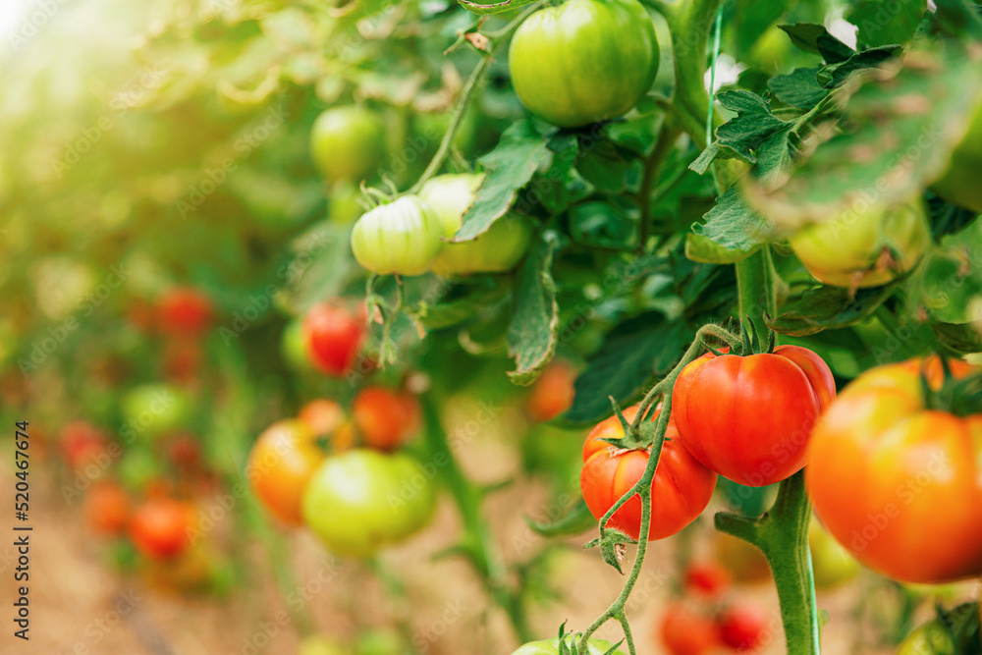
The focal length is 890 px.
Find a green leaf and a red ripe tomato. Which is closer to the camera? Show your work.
Green leaf: at (533, 312), depth ≈ 52.9 cm
Red ripe tomato: at (752, 410), depth ≈ 40.3 cm
Compare the depths: 40.3 < 52.9
Answer: red ripe tomato
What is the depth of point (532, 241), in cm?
56.3
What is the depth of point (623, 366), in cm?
56.2
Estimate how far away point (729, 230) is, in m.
0.408
